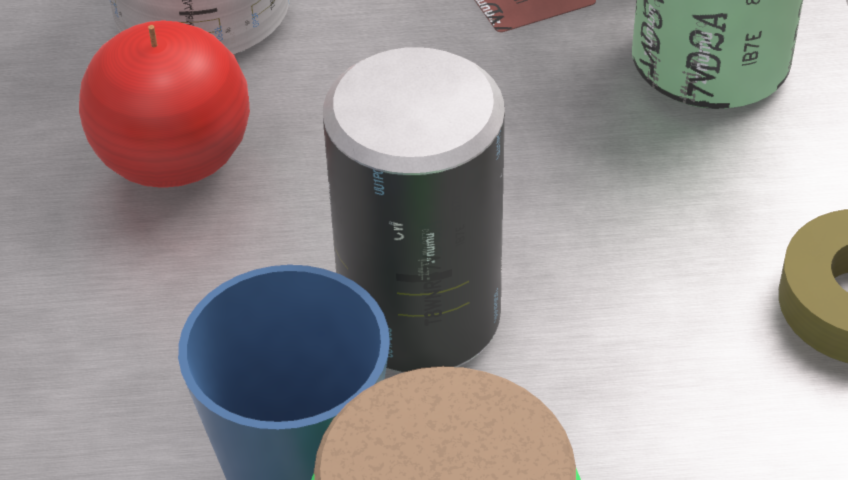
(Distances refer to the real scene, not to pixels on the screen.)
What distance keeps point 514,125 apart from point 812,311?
0.567 feet

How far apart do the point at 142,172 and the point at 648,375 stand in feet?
0.75

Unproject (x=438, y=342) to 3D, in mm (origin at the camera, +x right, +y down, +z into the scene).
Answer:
(6, 40, 682)

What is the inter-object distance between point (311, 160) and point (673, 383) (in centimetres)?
19.7

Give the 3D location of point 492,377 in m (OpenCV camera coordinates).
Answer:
(0.022, 0.045, 0.570)

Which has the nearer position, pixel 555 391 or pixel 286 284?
pixel 286 284

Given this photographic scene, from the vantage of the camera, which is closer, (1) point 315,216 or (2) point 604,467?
(2) point 604,467

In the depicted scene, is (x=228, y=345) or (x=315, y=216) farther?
(x=315, y=216)

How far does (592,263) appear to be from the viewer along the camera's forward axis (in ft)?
2.43

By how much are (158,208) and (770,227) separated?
26.6 centimetres

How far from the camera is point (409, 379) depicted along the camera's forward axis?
0.57m

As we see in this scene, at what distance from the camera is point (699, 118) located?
2.618 ft

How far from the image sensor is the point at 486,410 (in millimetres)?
561

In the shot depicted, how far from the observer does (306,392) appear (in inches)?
26.17

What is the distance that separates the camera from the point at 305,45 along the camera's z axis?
83.7 cm

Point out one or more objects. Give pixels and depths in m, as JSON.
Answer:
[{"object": "can", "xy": [420, 199], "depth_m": 0.622}]

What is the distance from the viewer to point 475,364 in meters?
0.70

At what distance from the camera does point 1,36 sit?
0.85 m
